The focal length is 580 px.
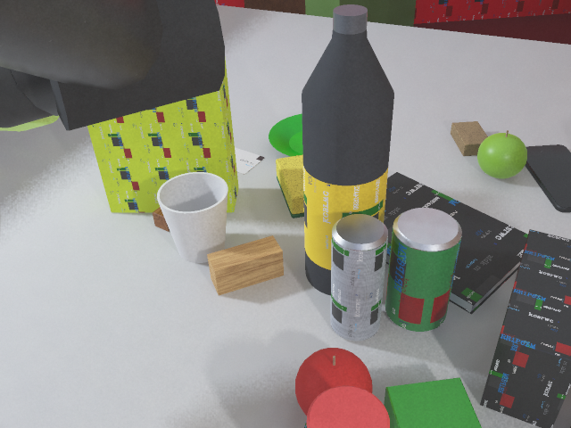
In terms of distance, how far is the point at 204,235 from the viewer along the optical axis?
68.7cm

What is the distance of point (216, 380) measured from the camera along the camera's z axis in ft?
1.907

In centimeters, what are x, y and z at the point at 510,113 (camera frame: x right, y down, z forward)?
(38.1, -17.0, 98.7)

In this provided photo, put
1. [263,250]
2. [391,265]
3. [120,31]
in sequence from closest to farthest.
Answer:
[120,31] → [391,265] → [263,250]

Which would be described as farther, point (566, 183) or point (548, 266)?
point (566, 183)

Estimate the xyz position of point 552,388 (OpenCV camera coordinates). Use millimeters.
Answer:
(226, 147, 493)

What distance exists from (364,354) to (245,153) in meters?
0.420

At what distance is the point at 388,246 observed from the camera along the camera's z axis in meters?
0.708

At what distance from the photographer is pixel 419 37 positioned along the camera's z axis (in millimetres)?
1270

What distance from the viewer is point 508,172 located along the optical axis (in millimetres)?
807

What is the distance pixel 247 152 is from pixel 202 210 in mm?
279

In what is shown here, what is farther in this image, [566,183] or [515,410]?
[566,183]

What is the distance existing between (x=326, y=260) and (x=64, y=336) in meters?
0.296

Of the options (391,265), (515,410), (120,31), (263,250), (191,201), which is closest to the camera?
(120,31)

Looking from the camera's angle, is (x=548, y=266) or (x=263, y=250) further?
(x=263, y=250)

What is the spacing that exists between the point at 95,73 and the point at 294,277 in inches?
16.44

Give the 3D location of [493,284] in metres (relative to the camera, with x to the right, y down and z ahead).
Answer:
(0.232, 0.079, 0.651)

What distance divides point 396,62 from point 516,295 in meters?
0.745

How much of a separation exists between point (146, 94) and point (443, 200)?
1.637 ft

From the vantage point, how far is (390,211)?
0.762 m

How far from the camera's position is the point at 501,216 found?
770mm

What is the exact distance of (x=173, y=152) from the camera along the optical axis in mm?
740

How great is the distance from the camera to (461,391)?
1.676 feet
